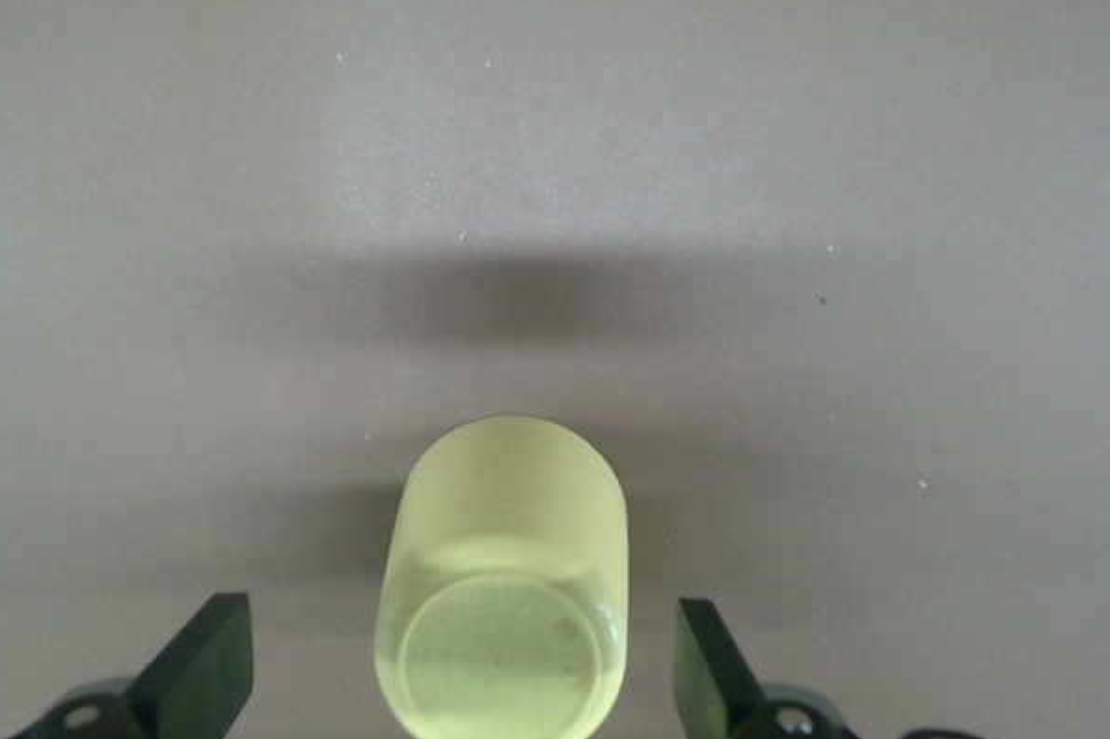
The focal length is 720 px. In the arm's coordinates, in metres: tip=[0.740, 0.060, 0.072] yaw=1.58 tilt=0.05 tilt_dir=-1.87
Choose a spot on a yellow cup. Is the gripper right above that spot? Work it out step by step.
Yellow cup: at (500, 646)
Where the gripper would land: (471, 615)
Gap right in the picture ≈ 0.007 m
Gap up in the picture ≈ -0.004 m
Picture right, in the arm's axes = (cos(yaw), sin(yaw)) = (cos(1.58), sin(1.58)) = (-0.009, 1.000)
Picture up, in the arm's axes = (-sin(yaw), cos(yaw)) = (-1.000, -0.009)
Move = gap right × picture right + gap up × picture up = 0.007 × (-0.009, 1.000) + (-0.004) × (-1.000, -0.009) = (0.004, 0.007) m
New position = tip + move = (0.740, 0.060) + (0.004, 0.007) = (0.744, 0.067) m
Length of the move = √(0.004² + 0.007²) = 0.008 m
Lined up (within 0.02 m)? 0.008 < 0.02, so yes
